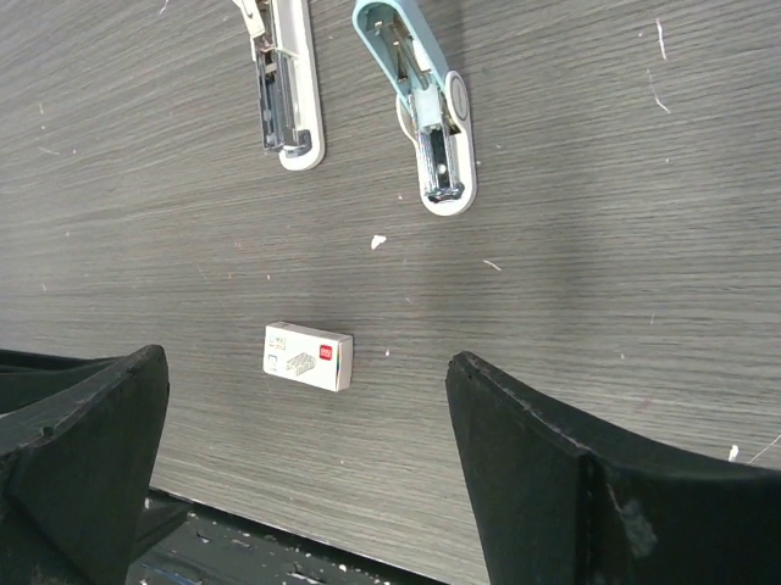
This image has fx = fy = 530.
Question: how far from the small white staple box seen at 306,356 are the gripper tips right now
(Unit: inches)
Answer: 6.4 in

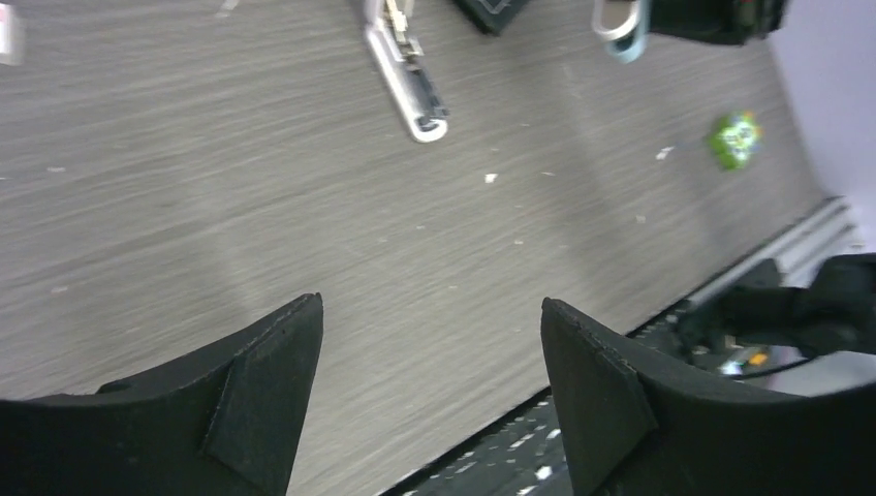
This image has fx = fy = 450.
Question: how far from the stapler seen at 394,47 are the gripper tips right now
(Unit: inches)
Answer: 10.4 in

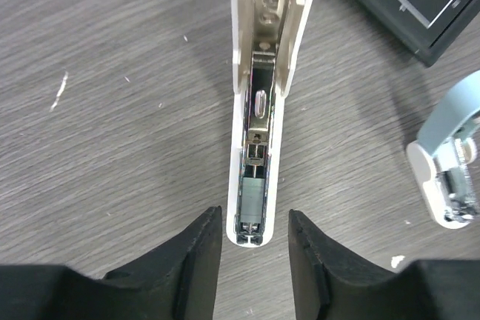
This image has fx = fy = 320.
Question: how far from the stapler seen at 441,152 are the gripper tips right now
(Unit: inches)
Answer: 4.5 in

